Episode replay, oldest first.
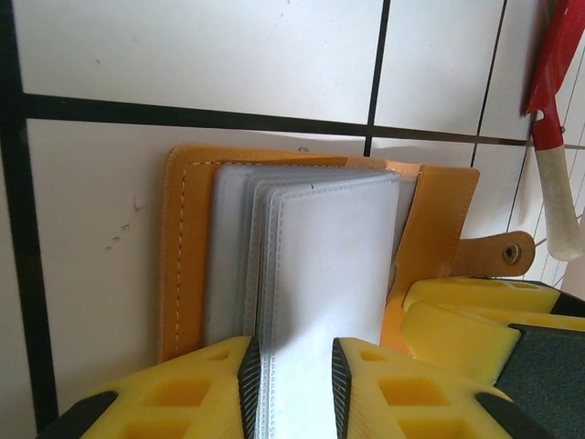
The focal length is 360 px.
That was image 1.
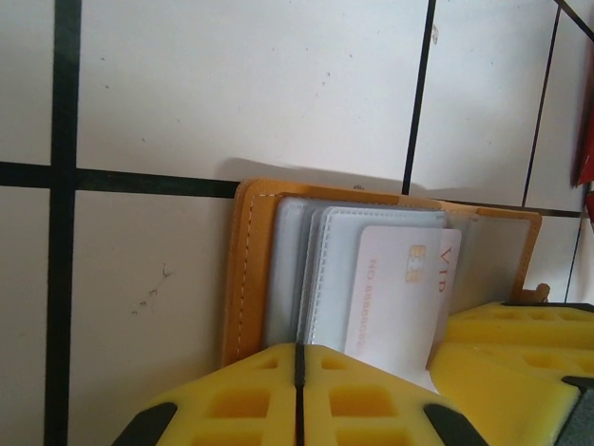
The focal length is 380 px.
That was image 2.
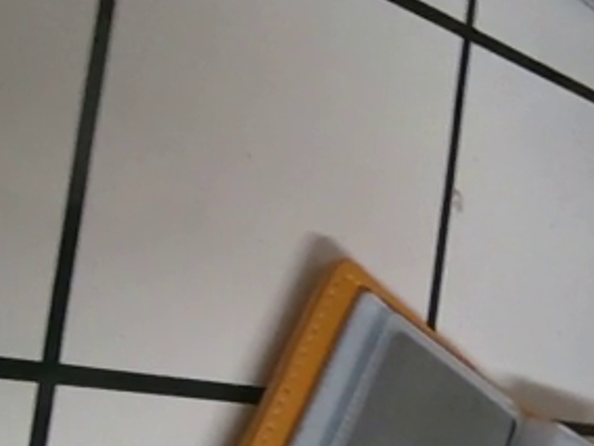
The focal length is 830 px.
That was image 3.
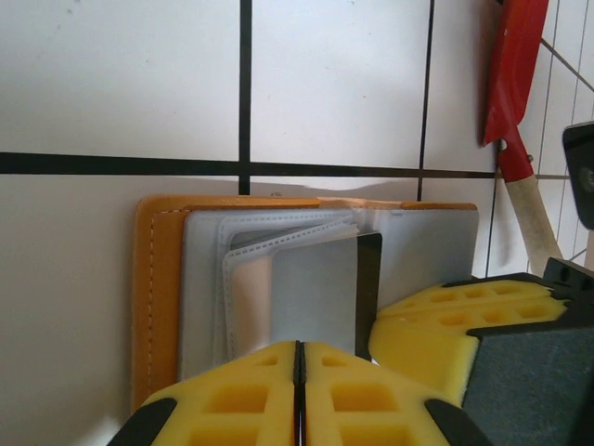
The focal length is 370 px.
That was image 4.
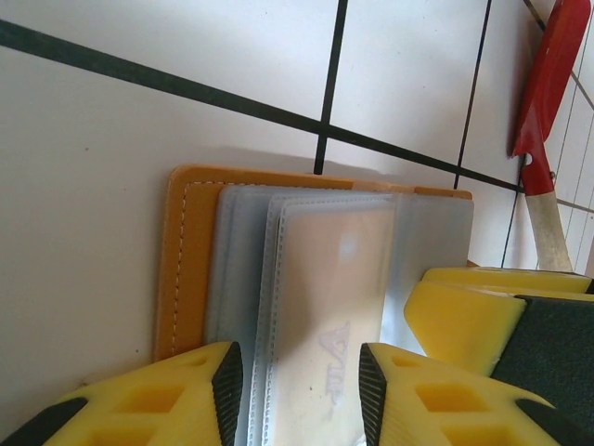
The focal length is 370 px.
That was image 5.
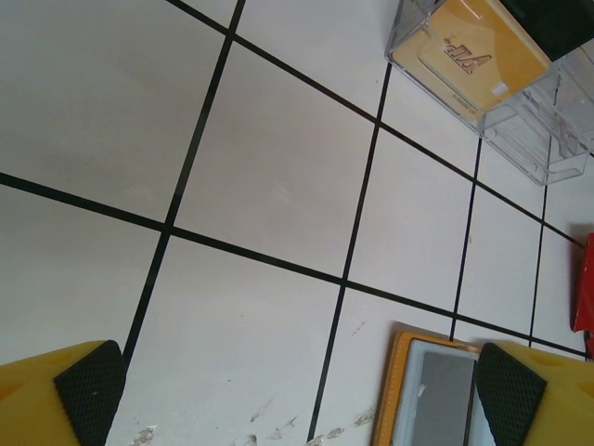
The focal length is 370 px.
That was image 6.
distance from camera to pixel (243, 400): 172 mm.
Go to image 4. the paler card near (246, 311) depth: 95 mm.
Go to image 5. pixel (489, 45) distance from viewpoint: 180 mm.
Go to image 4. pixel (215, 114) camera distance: 95 mm.
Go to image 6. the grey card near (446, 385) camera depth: 229 mm.
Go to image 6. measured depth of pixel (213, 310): 167 mm.
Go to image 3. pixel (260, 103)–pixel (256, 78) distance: 5 mm.
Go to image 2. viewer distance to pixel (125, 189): 73 mm.
